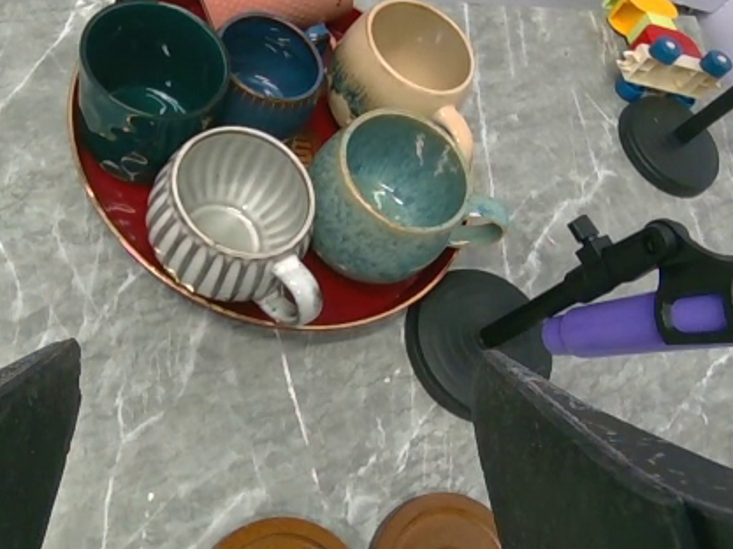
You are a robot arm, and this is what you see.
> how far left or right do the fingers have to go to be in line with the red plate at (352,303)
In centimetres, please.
3.8 to the right
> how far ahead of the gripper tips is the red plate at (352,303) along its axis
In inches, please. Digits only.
8.2
